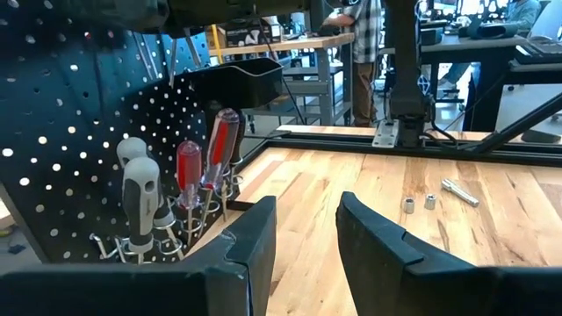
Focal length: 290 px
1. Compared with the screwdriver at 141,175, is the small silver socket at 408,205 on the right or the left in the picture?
right
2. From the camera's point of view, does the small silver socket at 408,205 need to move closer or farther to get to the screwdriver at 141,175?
closer
